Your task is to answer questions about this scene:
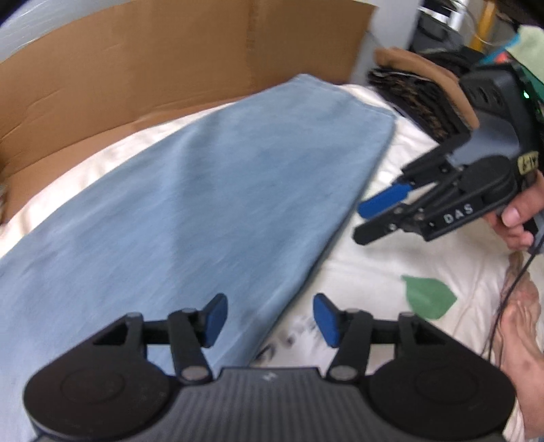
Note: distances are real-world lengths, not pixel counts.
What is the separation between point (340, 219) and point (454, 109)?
31.2 centimetres

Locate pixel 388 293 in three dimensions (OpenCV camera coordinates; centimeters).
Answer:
(10.7, 5.6, 21.1)

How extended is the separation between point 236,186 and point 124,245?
12.1cm

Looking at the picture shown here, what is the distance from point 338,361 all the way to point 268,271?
0.451ft

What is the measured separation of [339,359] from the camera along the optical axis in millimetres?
64

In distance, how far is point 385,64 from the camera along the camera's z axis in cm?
34.2

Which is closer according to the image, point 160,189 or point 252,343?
point 252,343

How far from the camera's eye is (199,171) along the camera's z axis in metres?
0.24

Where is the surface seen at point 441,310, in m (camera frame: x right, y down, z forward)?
(0.171, 0.078, 0.205)

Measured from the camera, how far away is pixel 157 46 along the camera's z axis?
25.9 centimetres

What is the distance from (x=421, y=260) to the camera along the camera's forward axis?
23.4cm

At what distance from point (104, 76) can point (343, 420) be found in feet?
1.35

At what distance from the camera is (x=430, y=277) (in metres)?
0.22

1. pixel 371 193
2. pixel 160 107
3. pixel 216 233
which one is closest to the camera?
pixel 216 233

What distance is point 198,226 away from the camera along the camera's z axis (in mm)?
213

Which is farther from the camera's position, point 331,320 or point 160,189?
point 160,189

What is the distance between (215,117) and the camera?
0.965ft

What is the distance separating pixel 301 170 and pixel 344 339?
216 mm

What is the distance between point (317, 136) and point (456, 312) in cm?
26.8

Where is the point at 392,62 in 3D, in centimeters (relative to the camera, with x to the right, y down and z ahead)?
(21.0, -30.0, 32.9)

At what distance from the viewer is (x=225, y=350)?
0.521 feet

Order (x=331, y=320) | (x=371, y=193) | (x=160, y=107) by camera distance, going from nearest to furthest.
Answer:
(x=331, y=320) < (x=371, y=193) < (x=160, y=107)

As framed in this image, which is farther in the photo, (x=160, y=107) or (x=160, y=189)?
(x=160, y=107)
